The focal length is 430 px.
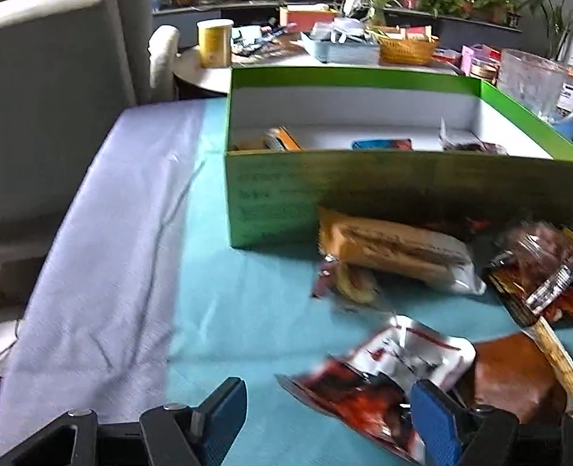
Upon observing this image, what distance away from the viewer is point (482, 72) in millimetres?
1068

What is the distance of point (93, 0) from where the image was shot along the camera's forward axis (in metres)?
0.474

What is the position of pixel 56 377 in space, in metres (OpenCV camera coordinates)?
(-0.124, 0.072, 0.198)

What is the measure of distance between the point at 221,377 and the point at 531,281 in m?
0.190

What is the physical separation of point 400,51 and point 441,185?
95.7 centimetres

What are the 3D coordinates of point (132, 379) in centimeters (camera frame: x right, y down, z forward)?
(-7.9, 7.1, 20.0)

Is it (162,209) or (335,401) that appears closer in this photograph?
(335,401)

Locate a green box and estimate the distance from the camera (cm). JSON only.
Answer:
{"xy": [402, 188], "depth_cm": 27.6}

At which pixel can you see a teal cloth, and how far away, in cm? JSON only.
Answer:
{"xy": [233, 304], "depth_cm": 24.6}

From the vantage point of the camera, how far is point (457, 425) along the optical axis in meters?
0.089

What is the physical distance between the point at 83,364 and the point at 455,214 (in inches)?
10.17

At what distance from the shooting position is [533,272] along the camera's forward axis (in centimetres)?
23.4

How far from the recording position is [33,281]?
977 millimetres

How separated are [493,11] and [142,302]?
3066mm

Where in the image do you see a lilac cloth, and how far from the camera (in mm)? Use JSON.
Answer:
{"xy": [94, 291], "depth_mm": 253}

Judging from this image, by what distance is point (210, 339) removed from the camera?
22.3 centimetres

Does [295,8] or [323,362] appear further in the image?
[295,8]

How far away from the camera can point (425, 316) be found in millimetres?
236

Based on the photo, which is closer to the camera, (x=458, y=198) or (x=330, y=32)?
(x=458, y=198)

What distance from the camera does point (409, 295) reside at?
9.79 inches

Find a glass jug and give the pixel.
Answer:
[532,84]

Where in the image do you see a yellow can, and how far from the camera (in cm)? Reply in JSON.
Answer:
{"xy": [215, 40], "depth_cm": 98.6}

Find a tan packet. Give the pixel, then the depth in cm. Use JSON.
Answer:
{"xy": [395, 248], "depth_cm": 25.3}
